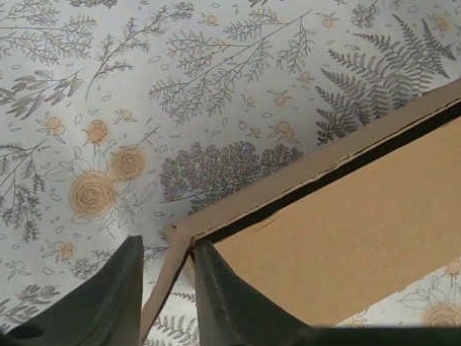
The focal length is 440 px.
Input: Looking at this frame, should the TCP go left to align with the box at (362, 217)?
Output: no
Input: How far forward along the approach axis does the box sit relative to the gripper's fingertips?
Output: 1.3 inches.
